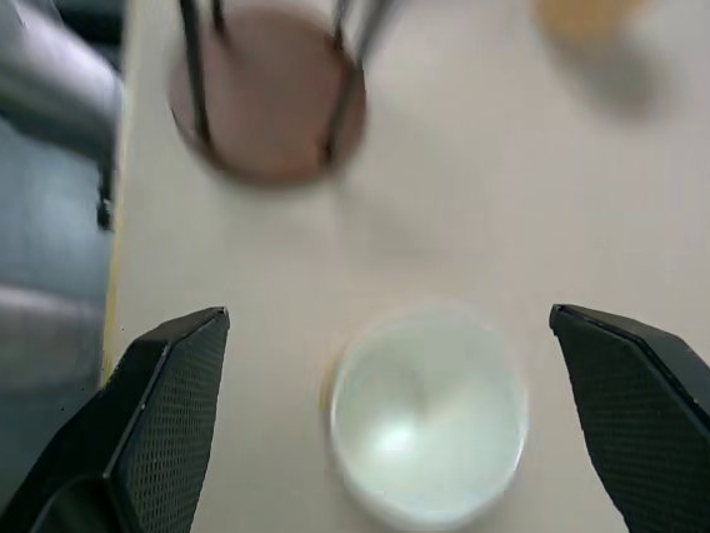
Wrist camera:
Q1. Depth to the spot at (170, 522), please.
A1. About 2.7 inches.

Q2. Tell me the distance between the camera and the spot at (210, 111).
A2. About 10.0 inches.

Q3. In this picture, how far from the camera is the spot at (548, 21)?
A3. About 12.4 inches.

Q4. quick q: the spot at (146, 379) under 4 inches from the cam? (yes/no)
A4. Yes.

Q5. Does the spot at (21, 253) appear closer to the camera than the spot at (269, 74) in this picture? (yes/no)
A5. No.

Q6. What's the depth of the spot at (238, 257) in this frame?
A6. About 9.9 inches.

